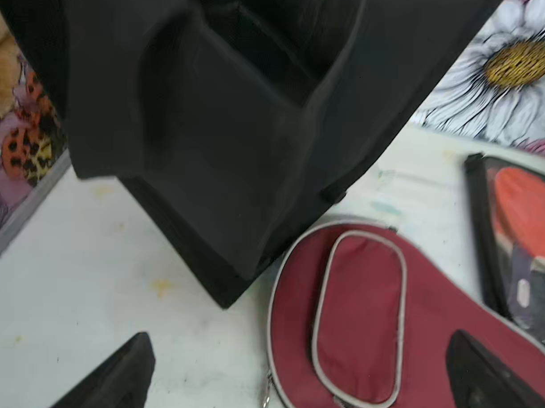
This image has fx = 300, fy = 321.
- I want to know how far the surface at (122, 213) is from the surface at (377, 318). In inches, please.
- 11.2 in.
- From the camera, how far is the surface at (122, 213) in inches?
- 13.8 in.
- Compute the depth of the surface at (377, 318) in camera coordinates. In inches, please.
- 10.9 in.
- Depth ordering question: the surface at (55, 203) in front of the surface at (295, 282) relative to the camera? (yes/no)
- No.
